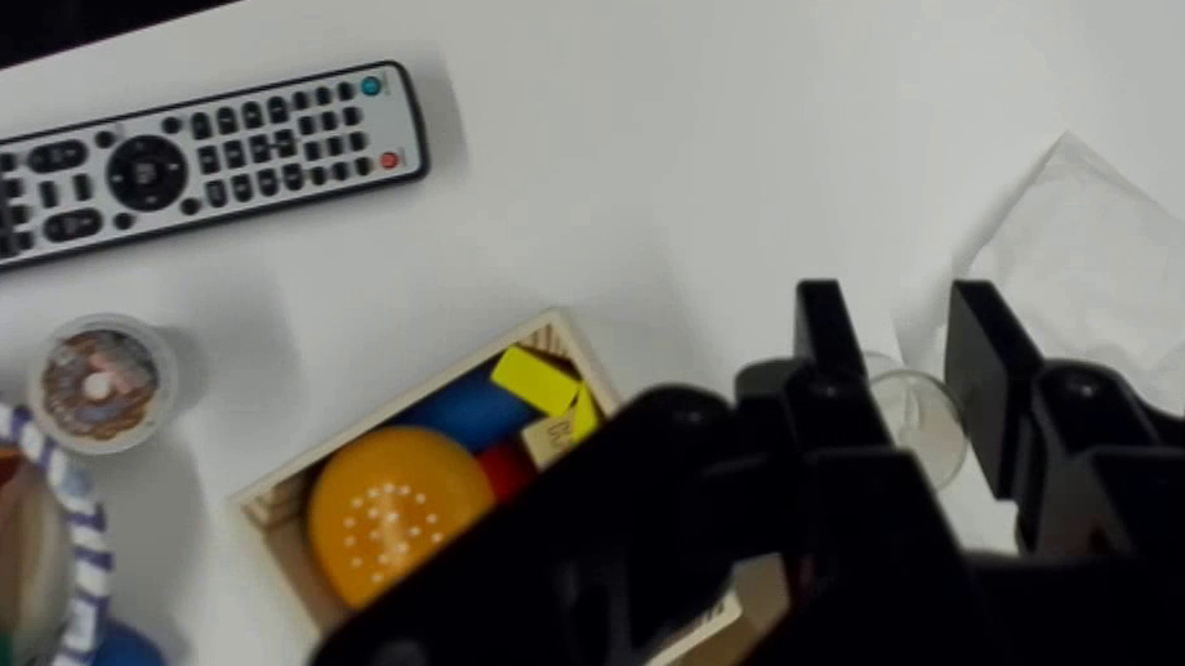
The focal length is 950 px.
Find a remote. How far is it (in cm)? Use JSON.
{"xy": [18, 201], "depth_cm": 36.8}
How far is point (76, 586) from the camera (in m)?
0.347
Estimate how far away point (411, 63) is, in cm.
40.6
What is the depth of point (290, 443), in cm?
39.4
